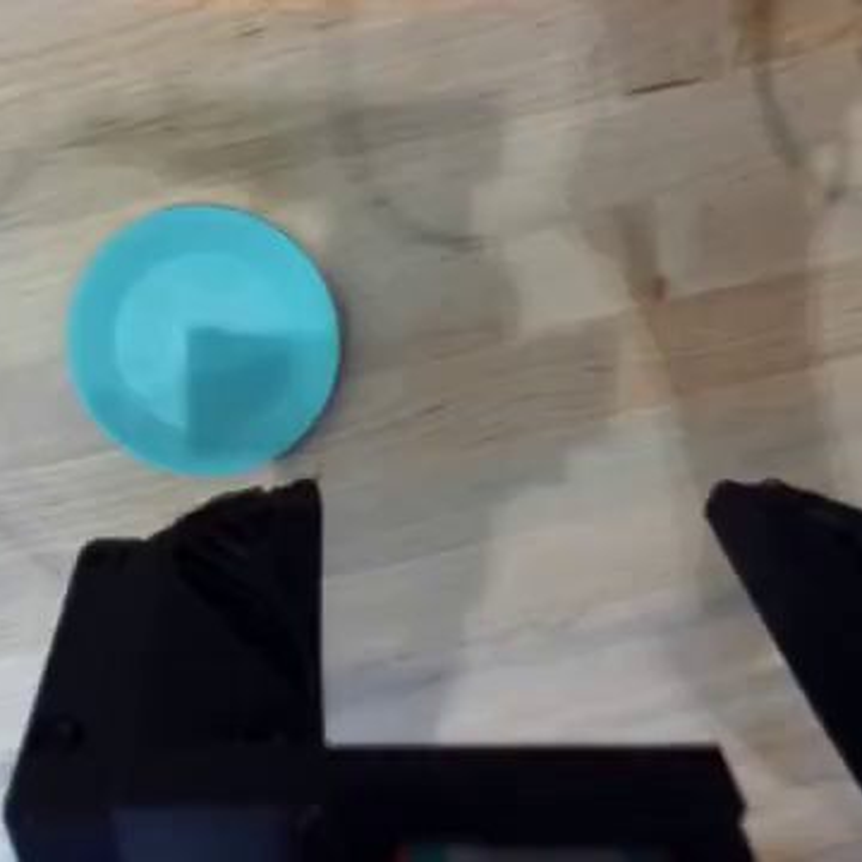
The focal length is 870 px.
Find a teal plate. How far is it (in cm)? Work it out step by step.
Location: (199, 336)
Opposite edges: (68, 340), (338, 340)
Apparent size = 338 - 68 = 270 px
Actual size ≈ 11.4 cm
Depth = focal length × actual size / apparent size = 870 × 11.4 / 270 = 36.7 cm
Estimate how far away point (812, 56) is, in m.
0.374
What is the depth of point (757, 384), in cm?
40.3
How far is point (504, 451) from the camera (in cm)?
40.0
